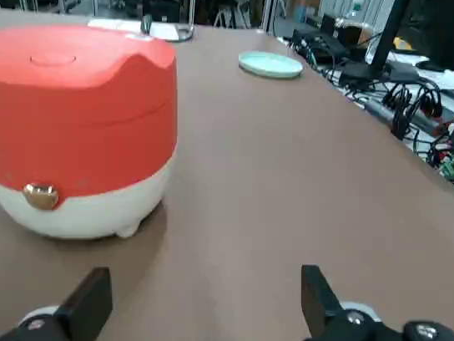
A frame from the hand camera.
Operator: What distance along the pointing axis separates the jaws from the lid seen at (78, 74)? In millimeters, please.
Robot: 77 mm
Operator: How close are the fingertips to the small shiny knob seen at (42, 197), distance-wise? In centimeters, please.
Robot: 16.5 cm
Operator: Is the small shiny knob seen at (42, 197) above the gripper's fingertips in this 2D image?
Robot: yes
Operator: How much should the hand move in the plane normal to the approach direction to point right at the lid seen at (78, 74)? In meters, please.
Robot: left: 0.094 m and up: 0.103 m
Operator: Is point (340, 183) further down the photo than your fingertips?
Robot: no
